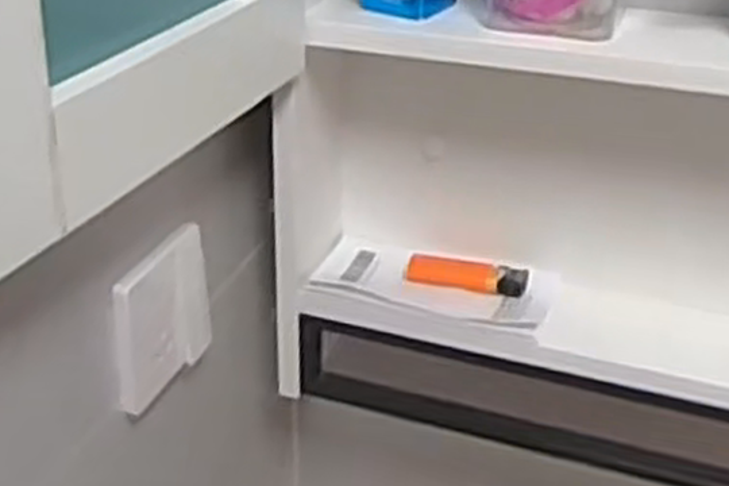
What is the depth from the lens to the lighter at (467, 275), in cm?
72.2
